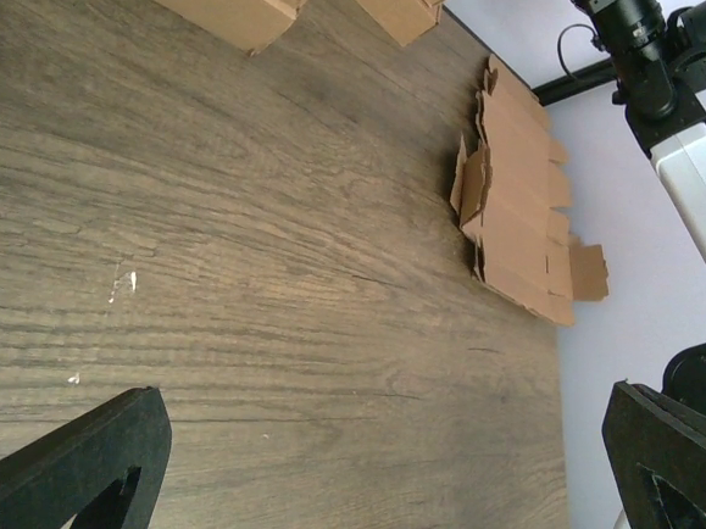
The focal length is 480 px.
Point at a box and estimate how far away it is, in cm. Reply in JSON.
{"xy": [510, 194], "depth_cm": 66.5}
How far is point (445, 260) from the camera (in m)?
0.55
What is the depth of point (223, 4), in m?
0.34
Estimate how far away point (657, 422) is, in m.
0.08
